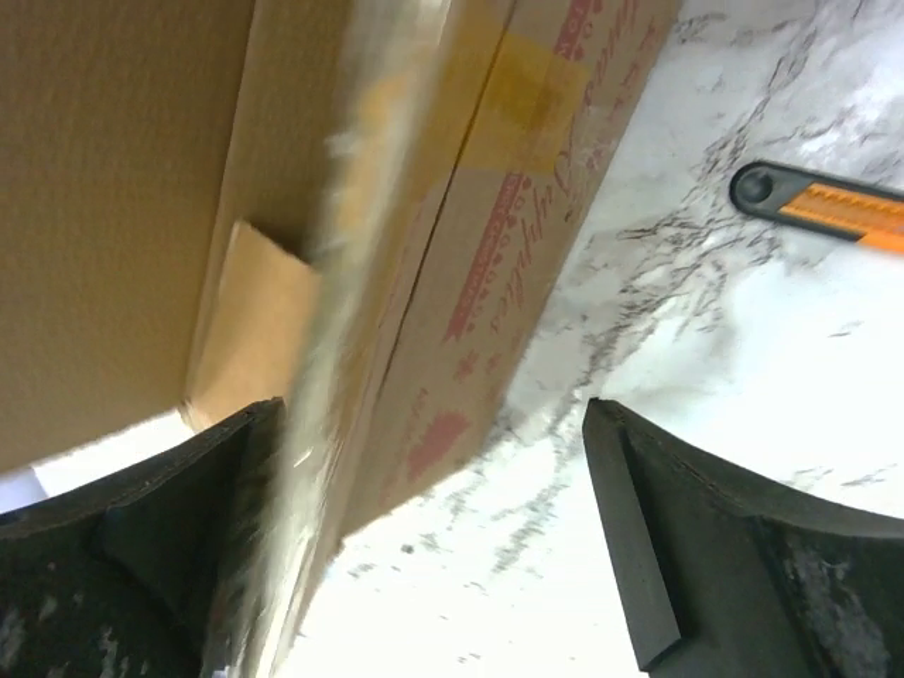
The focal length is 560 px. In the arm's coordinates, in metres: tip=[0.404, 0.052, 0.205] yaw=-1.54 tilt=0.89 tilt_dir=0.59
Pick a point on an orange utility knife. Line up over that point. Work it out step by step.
Orange utility knife: at (793, 197)
Spot straight below the gripper: (637, 332)
Offset right in the picture ≈ 0.071 m
Offset up in the picture ≈ 0.067 m
Picture right, in the arm's axes = (cos(yaw), sin(yaw)) = (cos(-1.54), sin(-1.54)) = (0.031, -1.000)
Picture up, in the arm's axes = (-sin(yaw), cos(yaw)) = (1.000, 0.031)
Move = offset right × picture right + offset up × picture up = 0.071 × (0.031, -1.000) + 0.067 × (1.000, 0.031) = (0.069, -0.069) m
Target = tip + move = (0.404, 0.052) + (0.069, -0.069) = (0.473, -0.017) m
Distance to move = √(0.069² + (-0.069)²) = 0.098 m
Lined up to begin with (within 0.02 m)? 0.098 ≥ 0.02, so no
